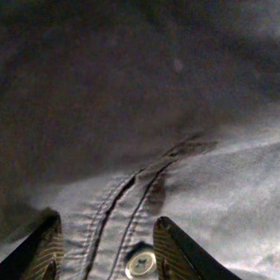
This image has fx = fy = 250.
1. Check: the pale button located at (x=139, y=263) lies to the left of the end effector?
No.
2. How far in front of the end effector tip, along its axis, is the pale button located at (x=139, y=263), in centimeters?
1 cm.
